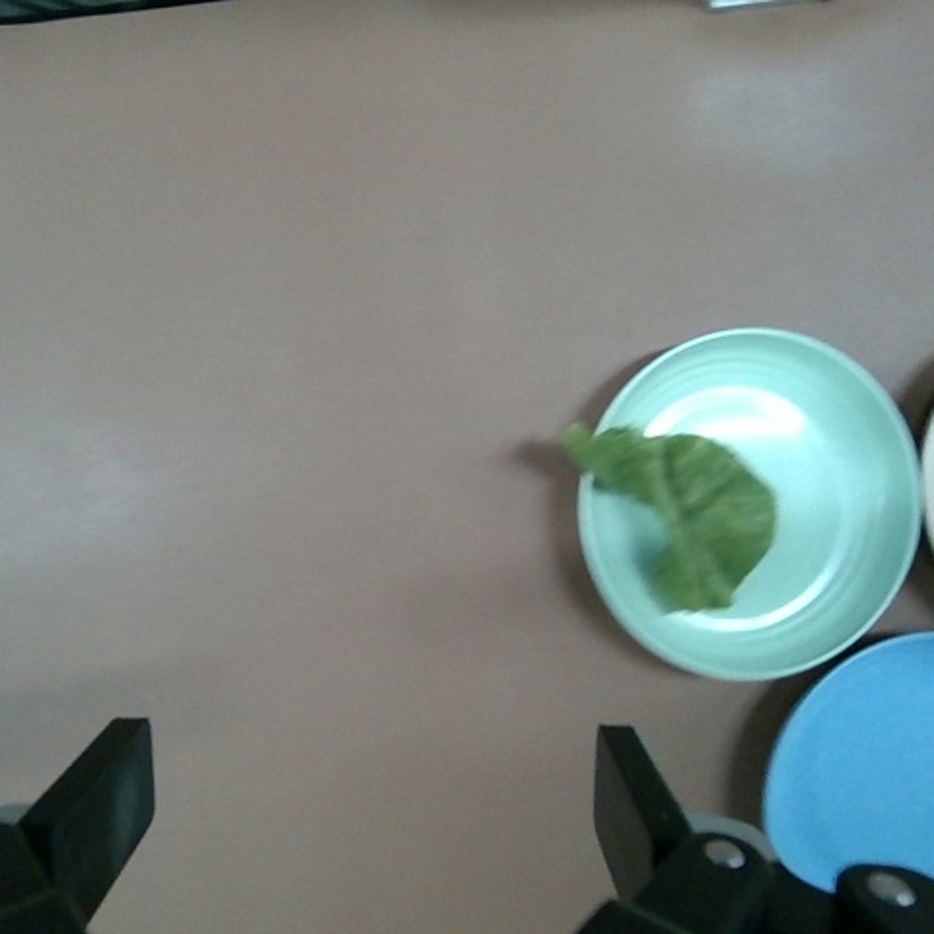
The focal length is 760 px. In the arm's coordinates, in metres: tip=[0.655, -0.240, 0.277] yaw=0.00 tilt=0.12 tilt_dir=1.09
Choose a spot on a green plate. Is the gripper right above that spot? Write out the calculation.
Green plate: pixel (833, 467)
Where the gripper would land: (380, 592)
Gap right in the image ≈ 0.263 m
Gap up in the image ≈ 0.066 m
Image right, in the arm's axes = (cos(yaw), sin(yaw)) = (cos(0.00), sin(0.00)) = (1.000, 0.000)
Image up, in the arm's axes = (-sin(yaw), cos(yaw)) = (0.000, 1.000)
Move = gap right × image right + gap up × image up = 0.263 × (1.000, 0.000) + 0.066 × (0.000, 1.000) = (0.263, 0.066) m
Target = tip + move = (0.655, -0.240) + (0.263, 0.066) = (0.918, -0.174) m
Length of the move = √(0.263² + 0.066²) = 0.271 m
Lined up (within 0.02 m)? 0.271 ≥ 0.02, so no
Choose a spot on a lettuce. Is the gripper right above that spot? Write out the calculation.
Lettuce: pixel (693, 518)
Where the gripper would land: (380, 592)
Gap right in the image ≈ 0.178 m
Gap up in the image ≈ 0.039 m
Image right, in the arm's axes = (cos(yaw), sin(yaw)) = (cos(0.00), sin(0.00)) = (1.000, 0.000)
Image up, in the arm's axes = (-sin(yaw), cos(yaw)) = (0.000, 1.000)
Move = gap right × image right + gap up × image up = 0.178 × (1.000, 0.000) + 0.039 × (0.000, 1.000) = (0.178, 0.039) m
Target = tip + move = (0.655, -0.240) + (0.178, 0.039) = (0.833, -0.201) m
Length of the move = √(0.178² + 0.039²) = 0.182 m
Lined up (within 0.02 m)? 0.182 ≥ 0.02, so no
